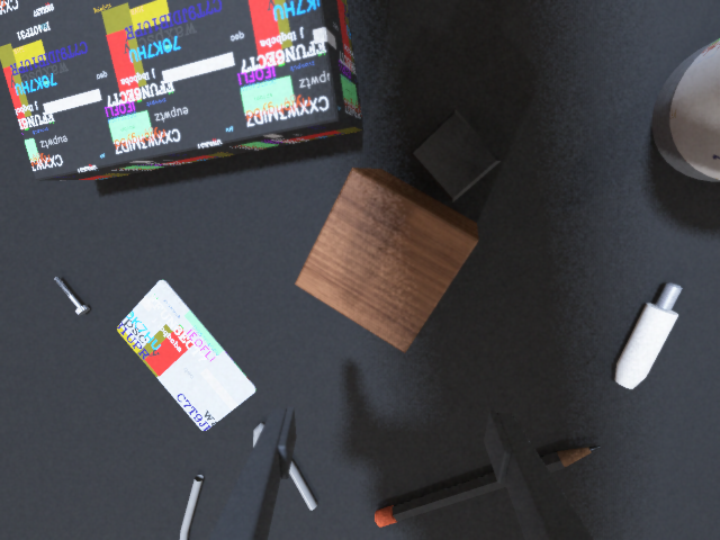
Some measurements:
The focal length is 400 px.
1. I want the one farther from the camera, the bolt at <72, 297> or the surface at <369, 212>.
The bolt at <72, 297>
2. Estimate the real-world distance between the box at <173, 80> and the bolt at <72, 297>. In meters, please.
About 0.166 meters
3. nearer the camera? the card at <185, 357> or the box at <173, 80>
The box
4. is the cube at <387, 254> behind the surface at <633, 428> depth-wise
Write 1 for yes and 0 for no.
0
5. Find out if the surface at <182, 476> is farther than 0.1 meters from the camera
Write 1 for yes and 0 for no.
1
